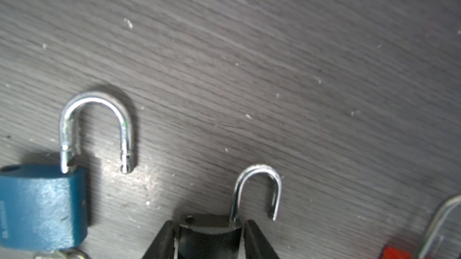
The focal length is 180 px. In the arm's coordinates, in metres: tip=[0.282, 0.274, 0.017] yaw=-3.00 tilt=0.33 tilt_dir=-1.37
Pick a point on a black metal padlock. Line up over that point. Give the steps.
Black metal padlock: pixel (210, 233)
Going straight down, the gripper lands at: (208, 230)
Offset right in the image: about 0.002 m
Offset up in the image: about 0.006 m
Image right, in the arm's axes = (cos(yaw), sin(yaw)) = (cos(-3.00), sin(-3.00)) = (-0.990, -0.141)
Image up, in the arm's axes = (-sin(yaw), cos(yaw)) = (0.141, -0.990)
Move = offset right * image right + offset up * image up = 0.002 * (-0.990, -0.141) + 0.006 * (0.141, -0.990) = (-0.001, -0.006) m
Target = tip + move = (0.282, 0.274) + (-0.001, -0.006) = (0.281, 0.268) m
Distance to move = sqrt((-0.001)^2 + (-0.006)^2) = 0.006 m
Already lined up (within 0.02 m)? 0.006 < 0.02, so yes
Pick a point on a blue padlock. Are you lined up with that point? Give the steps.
Blue padlock: pixel (40, 206)
Going straight down, the gripper lands at: (208, 230)
Offset right in the image: about -0.075 m
Offset up in the image: about 0.020 m
Image right, in the arm's axes = (cos(yaw), sin(yaw)) = (cos(-3.00), sin(-3.00)) = (-0.990, -0.141)
Image up, in the arm's axes = (-sin(yaw), cos(yaw)) = (0.141, -0.990)
Move = offset right * image right + offset up * image up = -0.075 * (-0.990, -0.141) + 0.020 * (0.141, -0.990) = (0.077, -0.009) m
Target = tip + move = (0.282, 0.274) + (0.077, -0.009) = (0.359, 0.265) m
Distance to move = sqrt(0.077^2 + (-0.009)^2) = 0.078 m
Lined up (within 0.02 m)? 0.078 >= 0.02, so no
